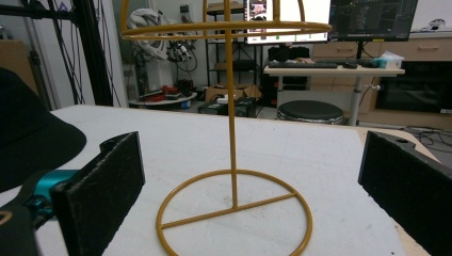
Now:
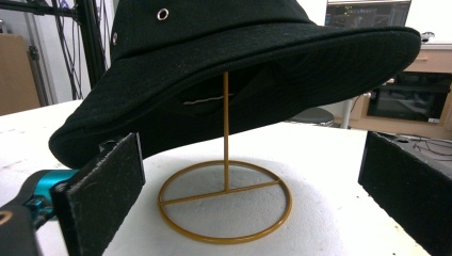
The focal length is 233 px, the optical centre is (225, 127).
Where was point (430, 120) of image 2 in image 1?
[442, 110]
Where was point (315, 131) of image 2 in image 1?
[328, 131]
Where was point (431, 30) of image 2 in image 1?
[441, 17]
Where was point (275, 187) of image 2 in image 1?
[291, 201]
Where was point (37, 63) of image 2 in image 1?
[39, 68]
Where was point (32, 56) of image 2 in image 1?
[33, 61]
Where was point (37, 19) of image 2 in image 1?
[37, 24]
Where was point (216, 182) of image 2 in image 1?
[224, 198]
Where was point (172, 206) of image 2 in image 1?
[172, 230]
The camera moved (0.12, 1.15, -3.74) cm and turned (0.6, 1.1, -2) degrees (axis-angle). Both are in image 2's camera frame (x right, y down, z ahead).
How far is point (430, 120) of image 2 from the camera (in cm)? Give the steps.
In image 1: (442, 110)
Lens distortion: small
Corrected for the turn = (442, 110) rotated by (-0.6, -1.1, 2) degrees = (434, 120)
Shift in x = 434 − 430 = 4 px, too small to triangulate
Depth by eye ≈ 218.3 cm
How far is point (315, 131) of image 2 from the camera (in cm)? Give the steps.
In image 1: (328, 131)
Lens distortion: small
Corrected for the turn = (328, 131) rotated by (-0.6, -1.1, 2) degrees = (322, 137)
Shift in x = 322 − 315 = 7 px, too small to triangulate
Depth by eye ≈ 49.8 cm
